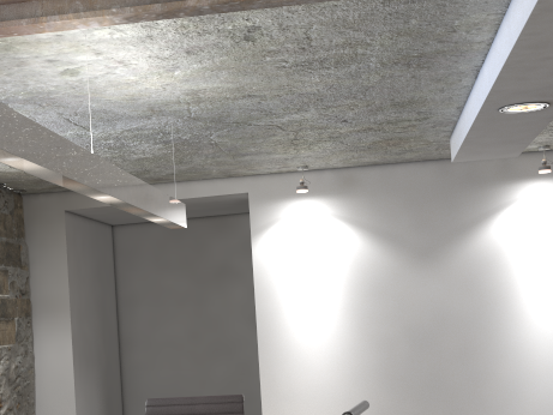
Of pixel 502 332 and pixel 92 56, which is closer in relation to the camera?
pixel 92 56

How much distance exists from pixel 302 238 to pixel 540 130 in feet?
7.31

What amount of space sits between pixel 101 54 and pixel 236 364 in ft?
16.6

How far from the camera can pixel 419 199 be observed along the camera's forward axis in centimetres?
712

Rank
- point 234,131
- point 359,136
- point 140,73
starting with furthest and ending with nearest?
point 359,136 → point 234,131 → point 140,73

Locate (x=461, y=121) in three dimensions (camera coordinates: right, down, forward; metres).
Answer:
(0.92, -0.43, 5.51)

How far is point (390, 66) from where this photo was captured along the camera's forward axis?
4.30 m

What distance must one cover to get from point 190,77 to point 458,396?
3608 millimetres

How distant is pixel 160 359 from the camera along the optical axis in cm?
855

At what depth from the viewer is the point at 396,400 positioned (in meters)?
7.01

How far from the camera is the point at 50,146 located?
286 centimetres

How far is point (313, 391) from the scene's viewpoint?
7062 millimetres

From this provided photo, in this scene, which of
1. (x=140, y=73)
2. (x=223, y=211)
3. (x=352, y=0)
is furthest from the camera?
(x=223, y=211)

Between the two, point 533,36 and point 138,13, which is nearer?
point 138,13

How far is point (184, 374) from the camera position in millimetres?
8517

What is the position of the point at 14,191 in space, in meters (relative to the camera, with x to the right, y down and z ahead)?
(-1.81, -0.12, 7.29)

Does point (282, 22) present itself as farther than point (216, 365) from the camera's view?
No

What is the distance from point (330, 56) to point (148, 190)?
0.85 meters

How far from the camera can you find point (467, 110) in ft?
16.9

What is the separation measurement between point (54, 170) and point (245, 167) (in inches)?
157

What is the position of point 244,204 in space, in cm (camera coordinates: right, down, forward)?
(-24, -2, 796)

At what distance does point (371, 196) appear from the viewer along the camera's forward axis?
715 cm

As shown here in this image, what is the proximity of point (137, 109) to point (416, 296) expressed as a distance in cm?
296
